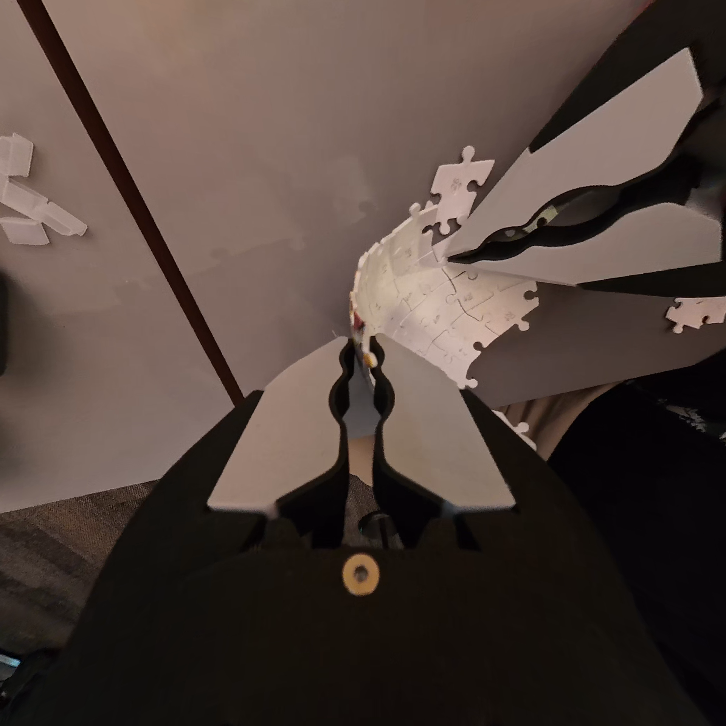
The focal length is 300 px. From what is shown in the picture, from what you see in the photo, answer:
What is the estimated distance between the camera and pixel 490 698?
38 mm

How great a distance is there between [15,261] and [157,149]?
104mm

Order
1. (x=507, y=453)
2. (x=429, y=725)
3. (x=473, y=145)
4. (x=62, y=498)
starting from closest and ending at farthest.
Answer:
(x=429, y=725), (x=507, y=453), (x=473, y=145), (x=62, y=498)

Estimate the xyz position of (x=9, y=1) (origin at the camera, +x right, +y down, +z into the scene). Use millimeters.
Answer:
(-132, -135, 114)

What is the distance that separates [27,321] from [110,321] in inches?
1.71

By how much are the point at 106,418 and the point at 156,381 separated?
5.4 centimetres

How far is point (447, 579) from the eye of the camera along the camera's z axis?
0.048 metres

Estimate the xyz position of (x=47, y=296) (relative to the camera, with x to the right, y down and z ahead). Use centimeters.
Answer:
(-17.7, -3.7, 17.1)

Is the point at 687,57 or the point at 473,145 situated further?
the point at 473,145

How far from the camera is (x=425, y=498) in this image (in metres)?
0.064

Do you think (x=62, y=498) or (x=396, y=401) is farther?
(x=62, y=498)

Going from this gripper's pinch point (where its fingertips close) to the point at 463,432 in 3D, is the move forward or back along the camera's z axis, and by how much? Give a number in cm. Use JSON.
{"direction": "back", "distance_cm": 6.3}

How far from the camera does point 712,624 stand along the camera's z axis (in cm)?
19.0

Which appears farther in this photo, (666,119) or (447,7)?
(447,7)

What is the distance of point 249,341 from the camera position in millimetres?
190

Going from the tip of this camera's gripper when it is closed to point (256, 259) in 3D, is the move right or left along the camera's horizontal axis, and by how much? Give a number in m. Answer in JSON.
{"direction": "left", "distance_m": 0.058}

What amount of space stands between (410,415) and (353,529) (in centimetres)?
176.3

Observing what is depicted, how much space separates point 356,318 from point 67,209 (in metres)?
0.160

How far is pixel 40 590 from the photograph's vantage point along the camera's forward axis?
1518 mm

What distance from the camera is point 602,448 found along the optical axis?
0.273 m

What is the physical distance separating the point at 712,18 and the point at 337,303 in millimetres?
156

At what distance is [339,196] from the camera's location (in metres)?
0.153

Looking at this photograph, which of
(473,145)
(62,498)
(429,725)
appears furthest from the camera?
(62,498)

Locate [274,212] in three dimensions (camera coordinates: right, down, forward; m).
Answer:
(-0.044, -0.076, 0.154)

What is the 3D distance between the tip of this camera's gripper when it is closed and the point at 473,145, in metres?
0.110

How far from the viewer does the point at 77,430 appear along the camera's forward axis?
0.222 meters

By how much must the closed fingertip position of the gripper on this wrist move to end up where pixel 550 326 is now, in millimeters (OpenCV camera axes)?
(131, -16, 70)
